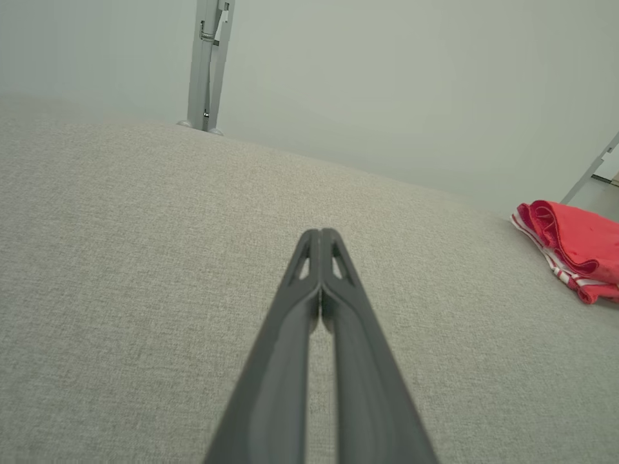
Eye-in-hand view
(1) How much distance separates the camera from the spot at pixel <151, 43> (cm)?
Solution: Maybe 55.6 cm.
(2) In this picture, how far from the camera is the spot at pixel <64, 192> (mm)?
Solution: 239 mm from the camera.
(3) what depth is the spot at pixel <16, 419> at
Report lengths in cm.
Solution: The spot at pixel <16, 419> sits about 13.7 cm away.
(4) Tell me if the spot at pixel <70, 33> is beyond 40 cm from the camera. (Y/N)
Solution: Y
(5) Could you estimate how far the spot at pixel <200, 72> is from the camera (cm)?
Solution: It's roughly 60.4 cm from the lens.
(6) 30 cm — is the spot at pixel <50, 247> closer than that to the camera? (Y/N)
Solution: Y
